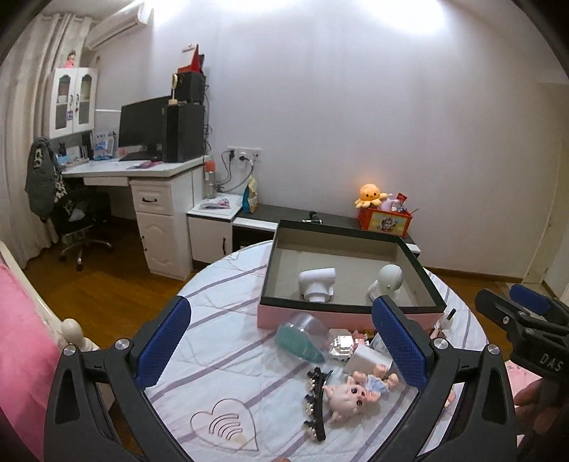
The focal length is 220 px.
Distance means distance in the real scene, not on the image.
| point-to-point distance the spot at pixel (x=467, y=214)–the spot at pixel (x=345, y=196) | 46 in. |
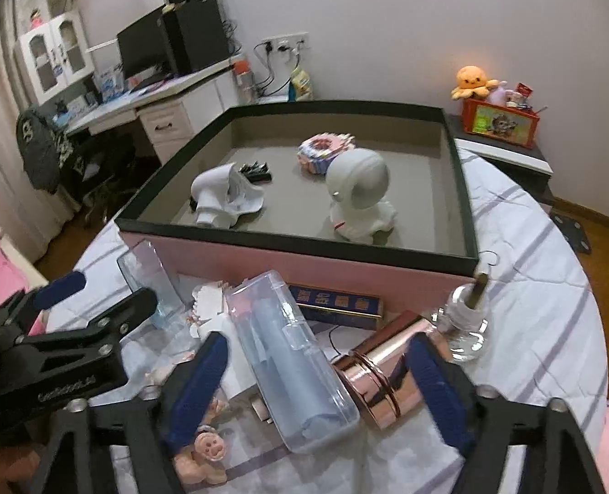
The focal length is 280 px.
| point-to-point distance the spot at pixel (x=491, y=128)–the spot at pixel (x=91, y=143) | 87 in. |
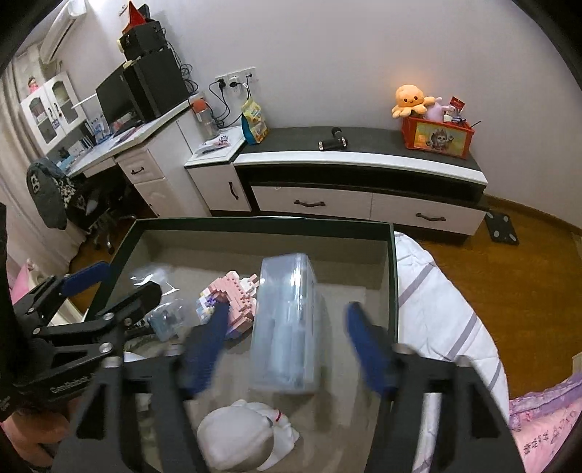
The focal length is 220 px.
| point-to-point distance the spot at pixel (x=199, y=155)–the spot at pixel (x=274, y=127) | 18 in. |
